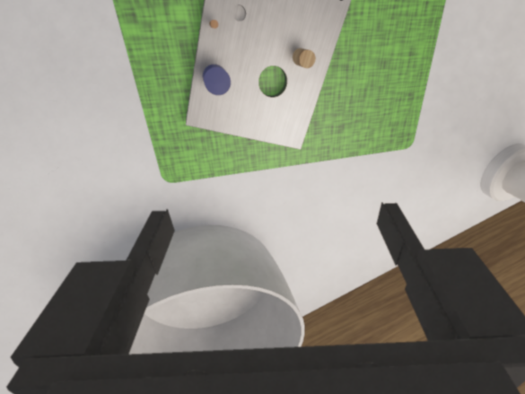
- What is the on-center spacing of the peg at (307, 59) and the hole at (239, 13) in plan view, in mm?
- 65mm
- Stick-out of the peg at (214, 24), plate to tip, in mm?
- 17mm
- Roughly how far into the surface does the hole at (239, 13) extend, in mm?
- 5mm
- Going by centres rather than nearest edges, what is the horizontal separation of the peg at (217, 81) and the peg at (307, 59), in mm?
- 81mm
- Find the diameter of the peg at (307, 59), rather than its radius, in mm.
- 15mm
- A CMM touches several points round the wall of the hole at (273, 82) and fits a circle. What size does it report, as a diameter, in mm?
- 29mm
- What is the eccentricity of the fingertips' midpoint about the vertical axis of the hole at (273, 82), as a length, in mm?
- 52mm
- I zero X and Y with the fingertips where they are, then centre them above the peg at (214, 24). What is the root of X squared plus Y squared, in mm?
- 66mm
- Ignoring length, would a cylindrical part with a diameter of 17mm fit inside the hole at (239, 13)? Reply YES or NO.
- NO
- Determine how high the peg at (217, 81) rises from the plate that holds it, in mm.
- 23mm
